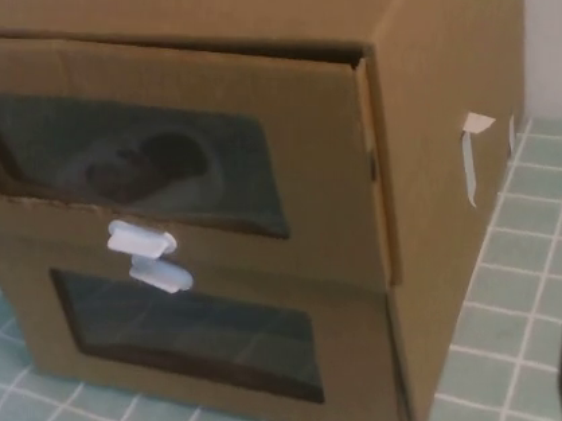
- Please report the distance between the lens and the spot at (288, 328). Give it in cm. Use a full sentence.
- The z-distance from the camera to the spot at (288, 328) is 47.6 centimeters.
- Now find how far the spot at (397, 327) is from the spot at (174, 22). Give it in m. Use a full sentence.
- The direct distance between the spot at (174, 22) and the spot at (397, 327) works out to 0.195 meters.
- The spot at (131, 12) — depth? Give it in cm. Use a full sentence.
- The distance from the camera to the spot at (131, 12) is 38.9 centimeters.
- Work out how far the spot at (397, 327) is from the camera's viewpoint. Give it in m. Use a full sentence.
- From where the picture was taken, the spot at (397, 327) is about 0.433 meters away.
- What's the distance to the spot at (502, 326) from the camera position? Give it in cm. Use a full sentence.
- The spot at (502, 326) lies at roughly 57.2 centimeters from the camera.
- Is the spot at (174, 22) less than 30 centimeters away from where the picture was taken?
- No
